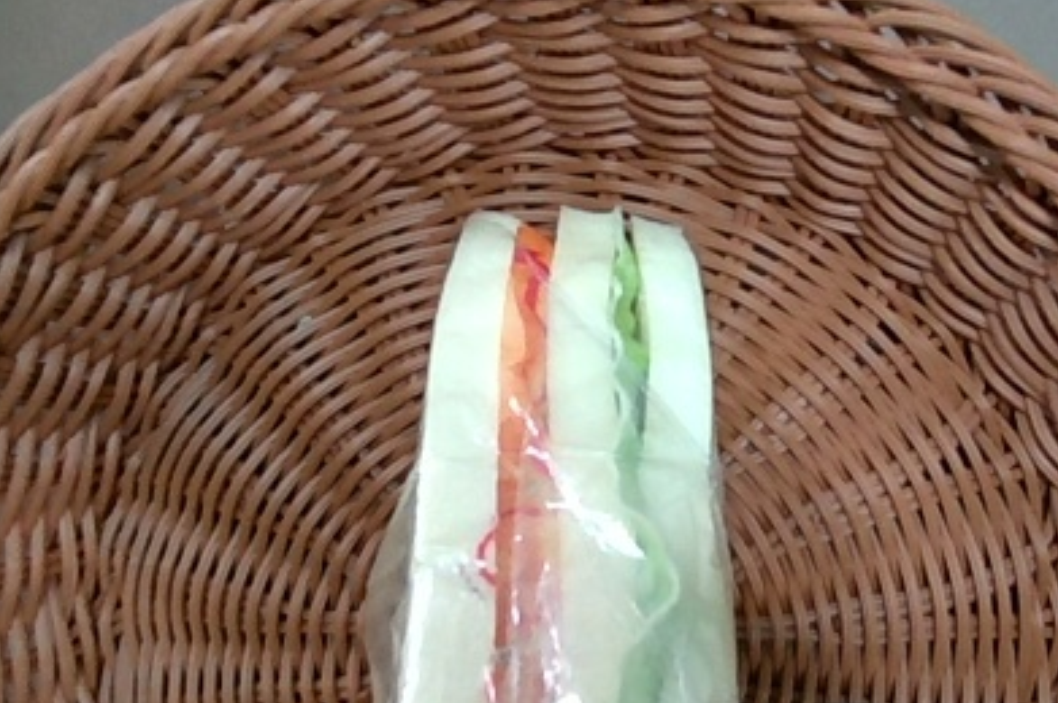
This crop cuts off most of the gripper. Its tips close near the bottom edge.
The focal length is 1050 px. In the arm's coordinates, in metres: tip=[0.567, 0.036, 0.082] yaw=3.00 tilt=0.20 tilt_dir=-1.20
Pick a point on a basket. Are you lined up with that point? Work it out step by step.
Basket: at (1032, 517)
Going straight down, the gripper lands at: (555, 692)
Offset right in the picture: about 0.093 m
Offset up in the picture: about 0.016 m
Picture right, in the arm's axes = (cos(yaw), sin(yaw)) = (cos(3.00), sin(3.00)) = (-0.990, 0.141)
Picture up, in the arm's axes = (-sin(yaw), cos(yaw)) = (-0.141, -0.990)
Move = offset right * picture right + offset up * picture up = 0.093 * (-0.990, 0.141) + 0.016 * (-0.141, -0.990) = (-0.094, -0.003) m
Goal = tip + move = (0.567, 0.036) + (-0.094, -0.003) = (0.473, 0.033) m
Distance to move = sqrt((-0.094)^2 + (-0.003)^2) = 0.094 m
Lined up (within 0.02 m)? 0.094 >= 0.02, so no
